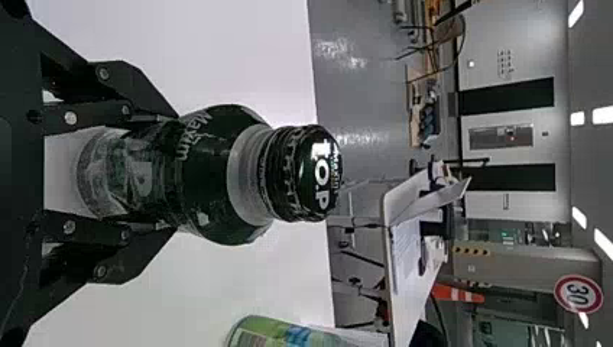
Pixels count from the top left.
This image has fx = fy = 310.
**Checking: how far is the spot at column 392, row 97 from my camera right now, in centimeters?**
About 386.3 centimeters.

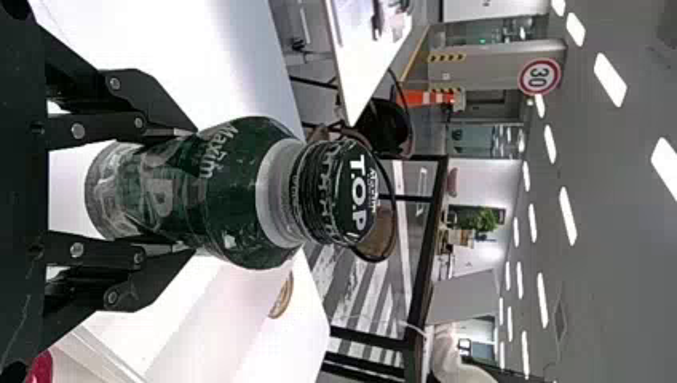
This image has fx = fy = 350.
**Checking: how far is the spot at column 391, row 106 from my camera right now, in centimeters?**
About 166.0 centimeters.

